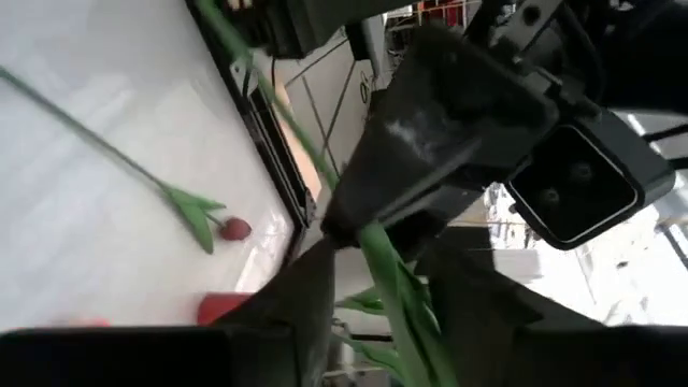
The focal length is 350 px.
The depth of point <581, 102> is 152 mm.
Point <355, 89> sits 4957 mm from the camera.
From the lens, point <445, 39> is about 131 mm away.
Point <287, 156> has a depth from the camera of 673 mm.
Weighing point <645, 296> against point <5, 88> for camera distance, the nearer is point <5, 88>.
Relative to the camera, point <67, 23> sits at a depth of 299 mm.
